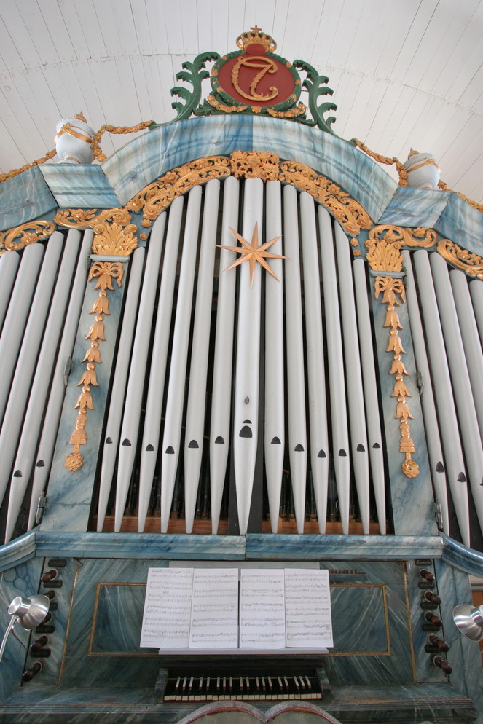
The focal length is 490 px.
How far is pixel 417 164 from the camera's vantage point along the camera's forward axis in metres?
5.03

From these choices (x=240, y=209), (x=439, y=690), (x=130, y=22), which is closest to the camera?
(x=439, y=690)

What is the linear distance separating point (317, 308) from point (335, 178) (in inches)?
63.5

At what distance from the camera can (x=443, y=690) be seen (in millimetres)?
3018

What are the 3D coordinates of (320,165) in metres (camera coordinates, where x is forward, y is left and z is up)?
(4.93, -0.80, 1.97)

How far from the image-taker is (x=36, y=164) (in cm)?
460

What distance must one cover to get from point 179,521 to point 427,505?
6.01 ft

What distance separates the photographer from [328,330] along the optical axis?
4120mm

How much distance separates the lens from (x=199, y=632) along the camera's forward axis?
3.06 meters

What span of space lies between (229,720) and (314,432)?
198 cm

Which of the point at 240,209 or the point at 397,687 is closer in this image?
the point at 397,687

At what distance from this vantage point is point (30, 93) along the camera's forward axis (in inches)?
259

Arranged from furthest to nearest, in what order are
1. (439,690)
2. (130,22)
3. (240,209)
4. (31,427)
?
(130,22) > (240,209) > (31,427) > (439,690)

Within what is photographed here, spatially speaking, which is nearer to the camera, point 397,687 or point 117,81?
point 397,687

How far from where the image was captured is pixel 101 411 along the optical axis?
372 centimetres

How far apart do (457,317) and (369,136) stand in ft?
13.5

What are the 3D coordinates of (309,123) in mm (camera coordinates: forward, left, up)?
(4919, -688, 2395)

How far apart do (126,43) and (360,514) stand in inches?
250

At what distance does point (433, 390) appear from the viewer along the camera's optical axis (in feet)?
13.6

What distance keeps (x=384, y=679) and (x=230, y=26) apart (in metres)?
7.20

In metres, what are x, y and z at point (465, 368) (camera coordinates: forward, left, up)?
(4.14, -1.89, -0.05)

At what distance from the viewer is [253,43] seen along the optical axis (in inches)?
207

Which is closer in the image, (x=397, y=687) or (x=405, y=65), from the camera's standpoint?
(x=397, y=687)
